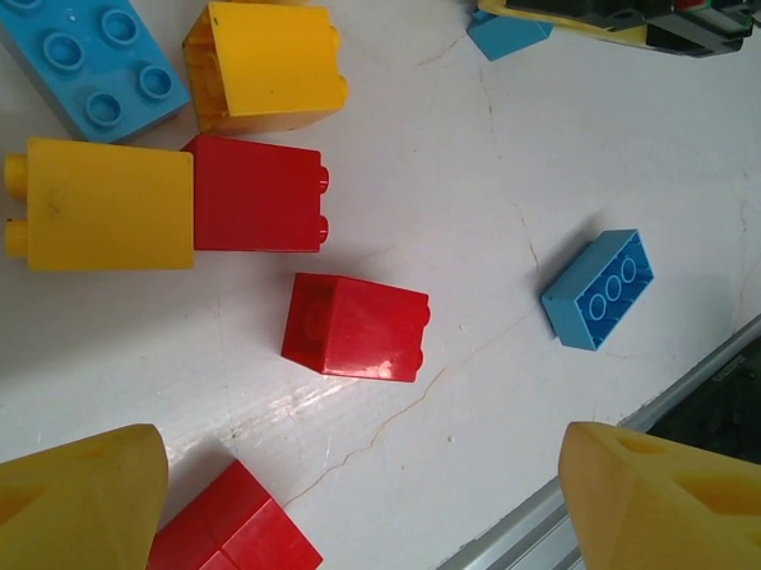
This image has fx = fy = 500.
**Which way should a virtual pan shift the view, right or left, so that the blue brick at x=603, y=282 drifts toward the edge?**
left

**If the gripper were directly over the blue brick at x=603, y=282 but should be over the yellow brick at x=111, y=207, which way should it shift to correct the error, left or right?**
left

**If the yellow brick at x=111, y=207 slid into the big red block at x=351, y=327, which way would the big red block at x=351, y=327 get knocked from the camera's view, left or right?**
right

